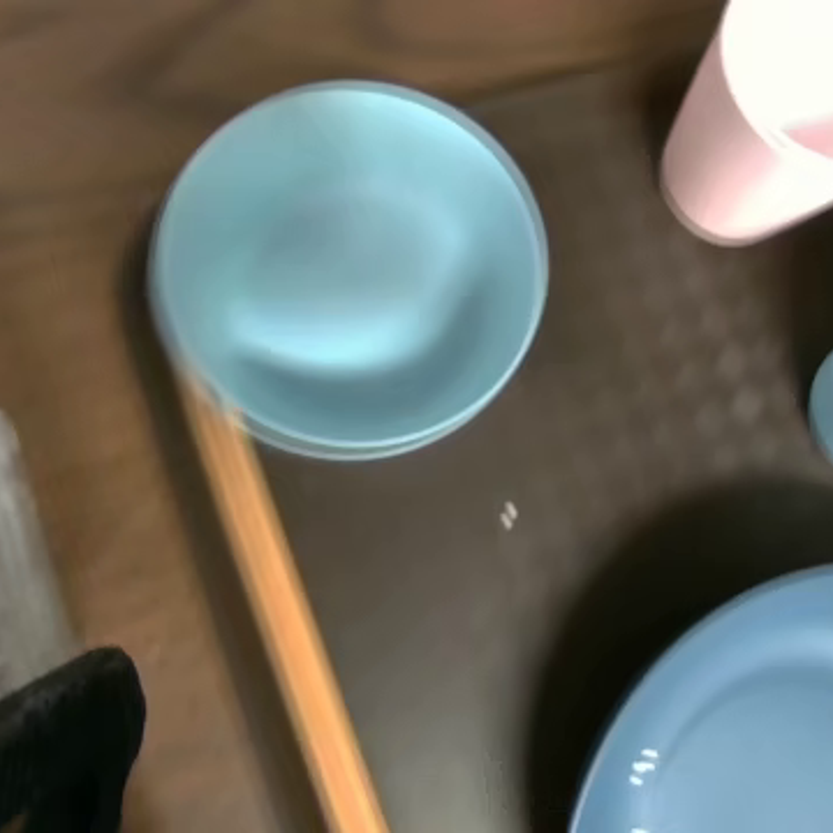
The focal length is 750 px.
If the goal is to get the pink cup nearer the photo's vertical midline, should I tap its right or left side?
A. right B. left
A
Which direction in the camera image, right or left, would you advise sending the gripper so it ends up farther from the pink cup?
A. right B. left
B
